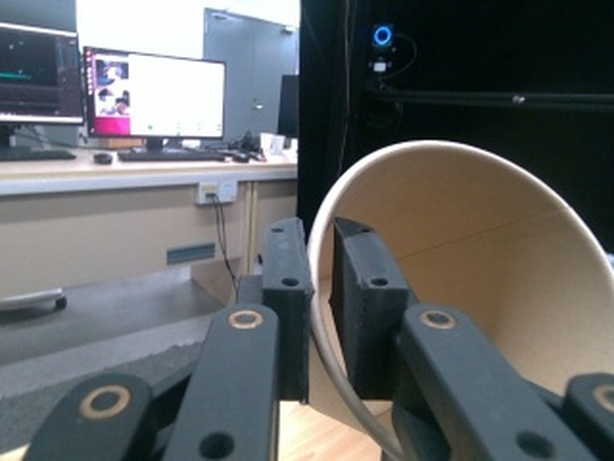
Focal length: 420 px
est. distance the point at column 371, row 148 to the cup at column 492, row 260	153.5 centimeters
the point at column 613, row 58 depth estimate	105.3 centimeters
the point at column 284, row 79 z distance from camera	243.9 centimeters
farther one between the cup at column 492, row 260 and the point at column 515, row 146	the point at column 515, row 146
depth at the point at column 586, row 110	109.0 centimeters
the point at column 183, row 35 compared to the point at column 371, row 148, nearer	the point at column 371, row 148
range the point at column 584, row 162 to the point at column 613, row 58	24.9 centimeters
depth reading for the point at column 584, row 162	113.3 centimeters
